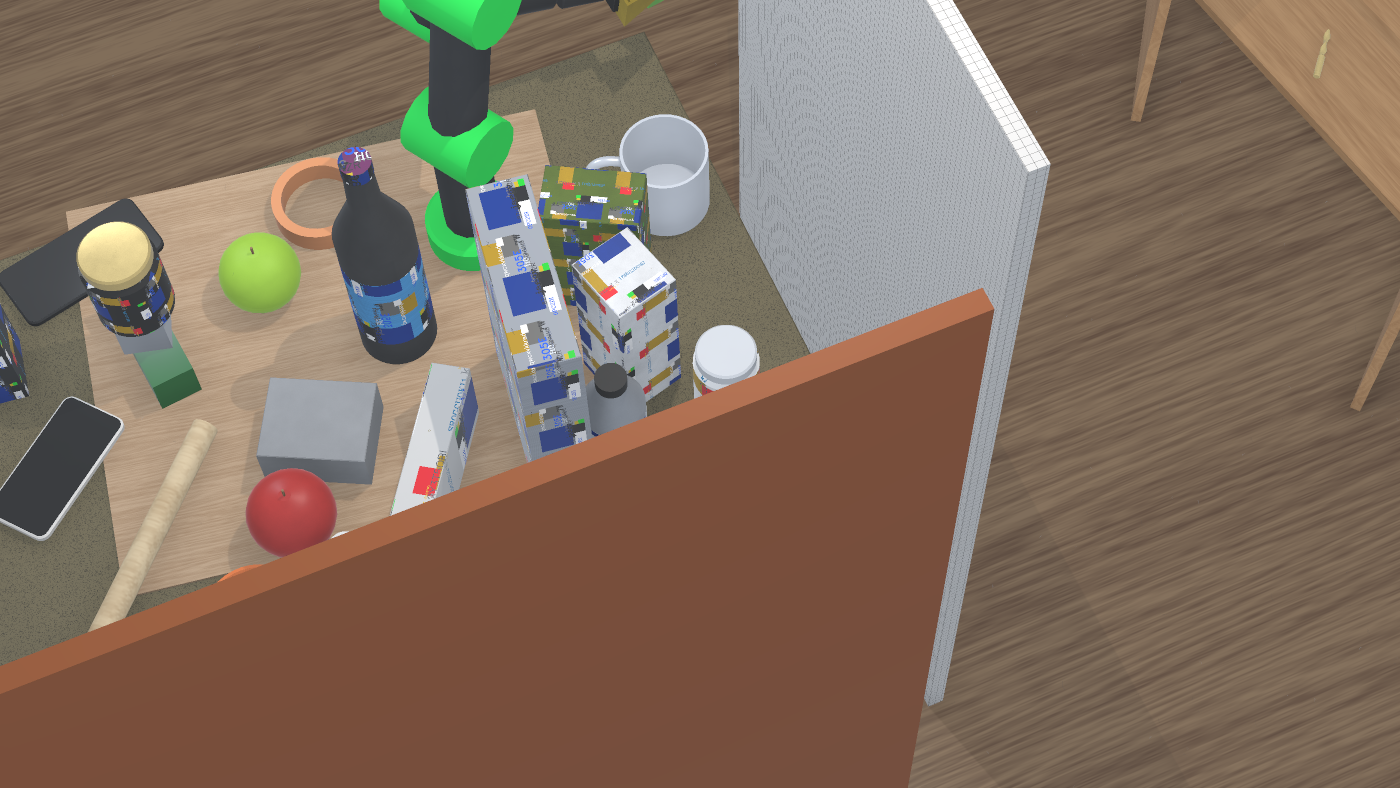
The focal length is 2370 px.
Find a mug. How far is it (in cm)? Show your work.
Position in the image: (667, 170)
Edges: (627, 131), (706, 212)
Size in the image = sqrt((706 - 627)^2 + (212 - 131)^2) = 113 px
Actual size: about 11.3 cm
Depth = focal length * actual size / size in the image = 2370 * 11.3 / 113 = 237.0 cm
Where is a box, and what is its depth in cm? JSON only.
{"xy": [438, 438], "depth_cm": 219.3}
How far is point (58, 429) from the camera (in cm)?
229.7
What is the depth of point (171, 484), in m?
2.247
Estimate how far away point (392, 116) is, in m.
3.384
